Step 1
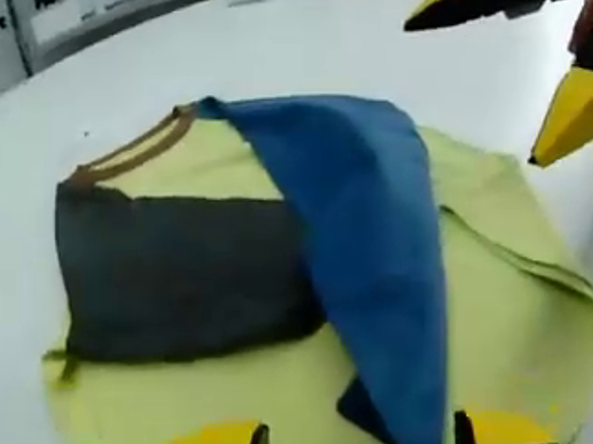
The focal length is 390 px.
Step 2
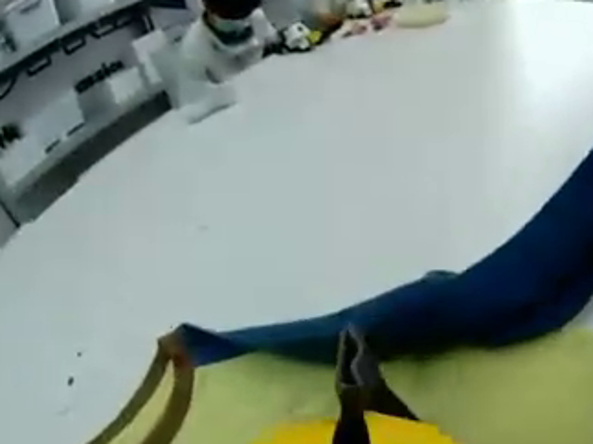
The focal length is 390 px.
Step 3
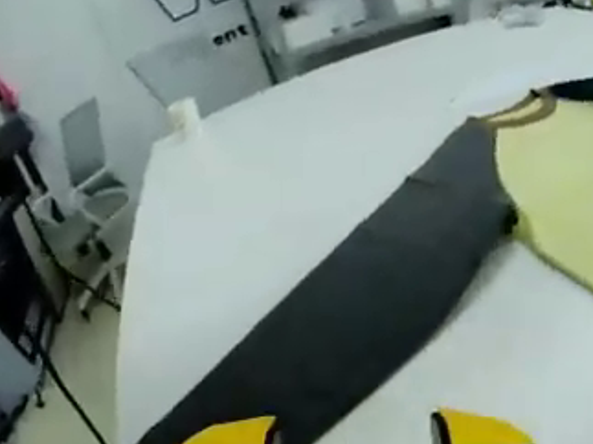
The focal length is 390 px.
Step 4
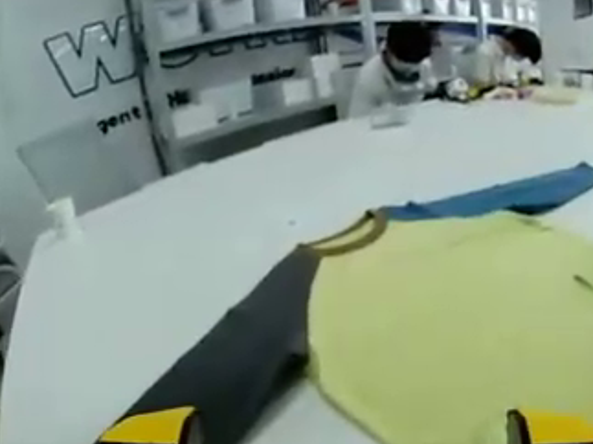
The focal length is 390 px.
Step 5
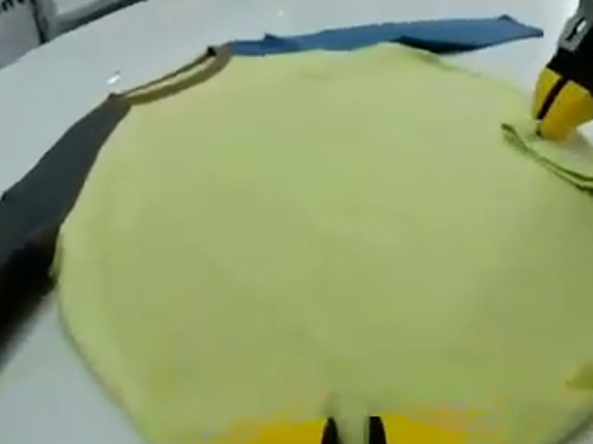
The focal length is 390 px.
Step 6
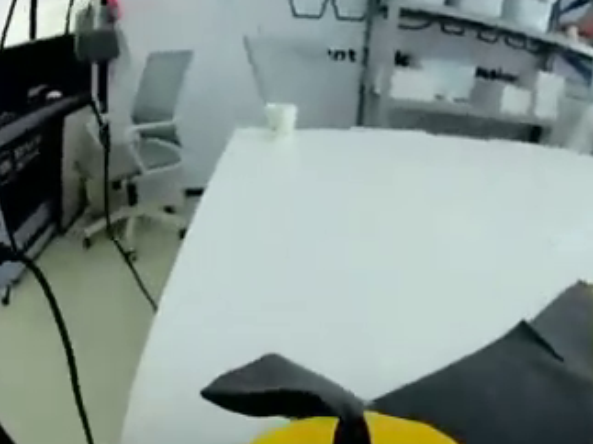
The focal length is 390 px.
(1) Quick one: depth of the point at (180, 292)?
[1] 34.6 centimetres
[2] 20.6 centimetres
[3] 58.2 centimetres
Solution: 1
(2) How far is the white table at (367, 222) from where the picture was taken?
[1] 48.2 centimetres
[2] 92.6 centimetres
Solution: 1
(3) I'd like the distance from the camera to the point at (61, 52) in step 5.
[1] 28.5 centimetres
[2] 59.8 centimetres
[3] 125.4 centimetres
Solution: 2
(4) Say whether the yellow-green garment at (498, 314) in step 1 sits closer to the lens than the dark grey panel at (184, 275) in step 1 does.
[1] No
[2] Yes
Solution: 2
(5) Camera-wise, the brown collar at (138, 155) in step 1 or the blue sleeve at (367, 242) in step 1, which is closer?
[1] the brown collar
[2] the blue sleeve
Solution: 2
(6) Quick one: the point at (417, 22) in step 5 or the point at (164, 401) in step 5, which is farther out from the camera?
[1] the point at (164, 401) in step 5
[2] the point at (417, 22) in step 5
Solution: 2
